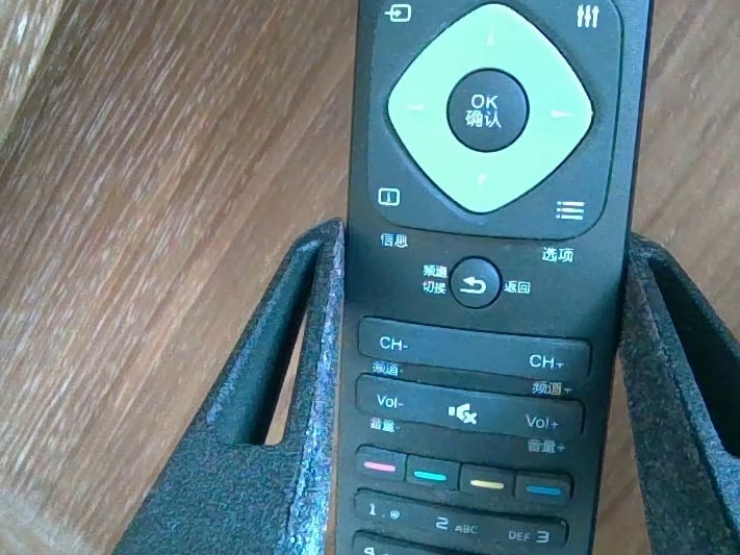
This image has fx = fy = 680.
A string stretched from the spot at (198, 56) to the spot at (236, 42) would measure 0.011 m.
From the lens, the spot at (198, 56) is about 0.176 m away.
The distance separating the spot at (558, 465) and the spot at (27, 42) is roughly 0.104 m.
Relative to the camera, the spot at (236, 42) sits at a depth of 0.174 m.
Looking through the camera, the spot at (552, 377) is about 0.114 m away.
The camera is separated from the spot at (397, 296) by 0.121 m.
The camera depth at the spot at (652, 350) is 0.094 m.
